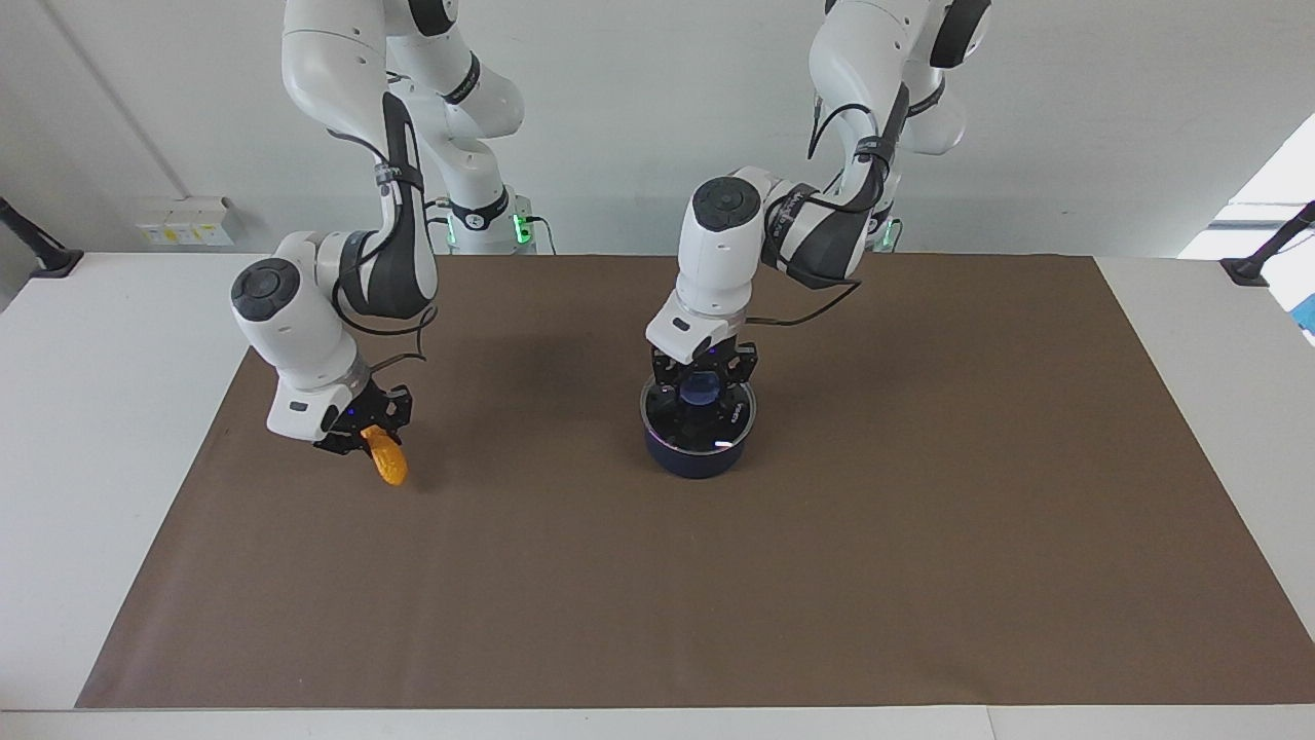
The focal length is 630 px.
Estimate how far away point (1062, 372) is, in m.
1.09
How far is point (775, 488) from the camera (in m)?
0.95
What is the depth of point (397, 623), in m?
0.83
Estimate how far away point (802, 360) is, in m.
1.10
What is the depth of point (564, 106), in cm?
167.0
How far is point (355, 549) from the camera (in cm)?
88.7
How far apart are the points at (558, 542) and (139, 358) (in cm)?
80.9
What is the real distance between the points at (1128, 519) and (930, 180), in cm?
124.5
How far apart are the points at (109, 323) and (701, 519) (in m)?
1.10
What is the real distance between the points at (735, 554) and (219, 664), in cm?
68.2
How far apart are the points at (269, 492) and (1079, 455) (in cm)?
124.6
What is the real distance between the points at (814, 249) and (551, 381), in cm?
55.4
